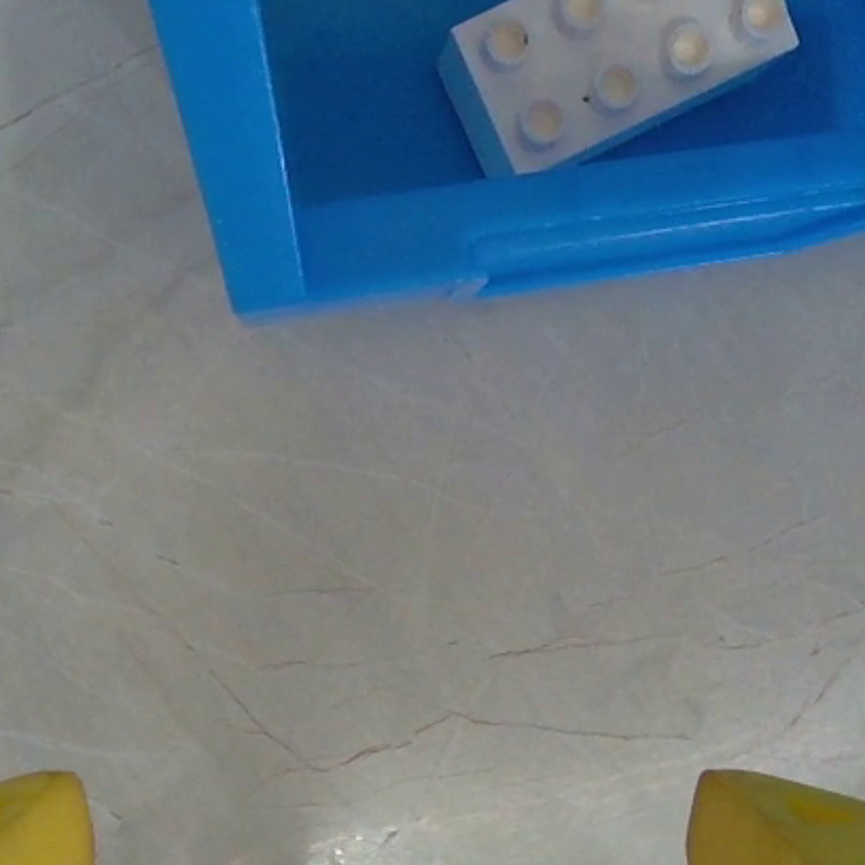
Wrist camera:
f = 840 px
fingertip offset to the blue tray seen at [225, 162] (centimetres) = left by 2.0, up by 6.5, forward by 4.3
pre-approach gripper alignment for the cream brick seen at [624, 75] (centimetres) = right by 4.6, up by 7.7
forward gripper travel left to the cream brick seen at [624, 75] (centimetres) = 11.2
